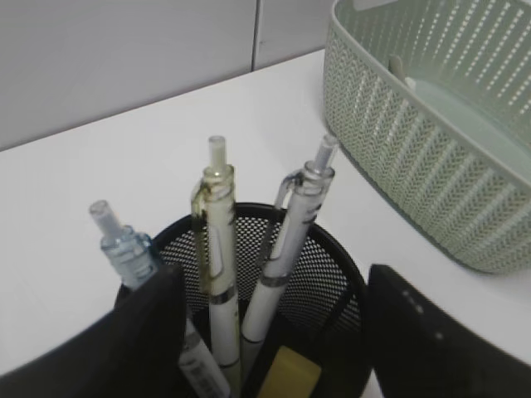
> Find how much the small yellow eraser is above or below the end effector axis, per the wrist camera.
62 mm down.
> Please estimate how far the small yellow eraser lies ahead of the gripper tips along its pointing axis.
39 mm.
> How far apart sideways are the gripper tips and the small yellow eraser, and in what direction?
9 mm to the right.
